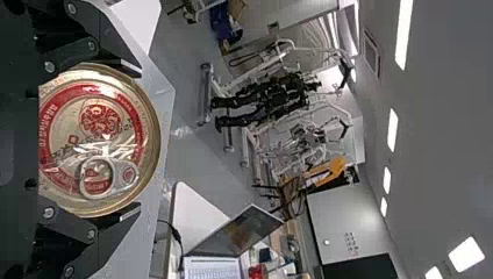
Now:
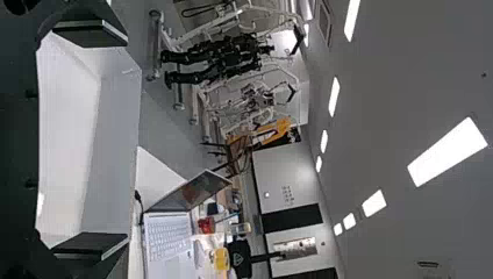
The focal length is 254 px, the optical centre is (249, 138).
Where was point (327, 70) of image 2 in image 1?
[380, 103]
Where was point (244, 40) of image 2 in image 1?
[290, 79]
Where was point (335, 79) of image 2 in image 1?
[391, 110]
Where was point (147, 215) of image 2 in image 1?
[188, 259]
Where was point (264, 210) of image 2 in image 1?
[325, 261]
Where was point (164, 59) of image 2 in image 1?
[214, 106]
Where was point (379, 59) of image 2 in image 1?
[443, 83]
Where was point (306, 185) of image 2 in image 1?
[371, 231]
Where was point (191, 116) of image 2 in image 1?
[241, 159]
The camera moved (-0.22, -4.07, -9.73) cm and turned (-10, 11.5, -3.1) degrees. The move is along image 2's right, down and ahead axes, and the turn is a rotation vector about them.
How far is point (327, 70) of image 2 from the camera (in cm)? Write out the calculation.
Match in image 1: (380, 103)
Lens distortion: small
Corrected for the turn = (380, 103) rotated by (10, -11.5, 3.1) degrees = (327, 66)
Disparity in y = 66 - 70 = -4 px, too small to triangulate
Depth by eye: about 536.7 cm
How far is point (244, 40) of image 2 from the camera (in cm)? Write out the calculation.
Match in image 1: (290, 79)
Lens distortion: small
Corrected for the turn = (290, 79) rotated by (10, -11.5, 3.1) degrees = (244, 32)
Disparity in y = 32 - 40 = -8 px, too small to triangulate
Depth by eye: about 289.5 cm
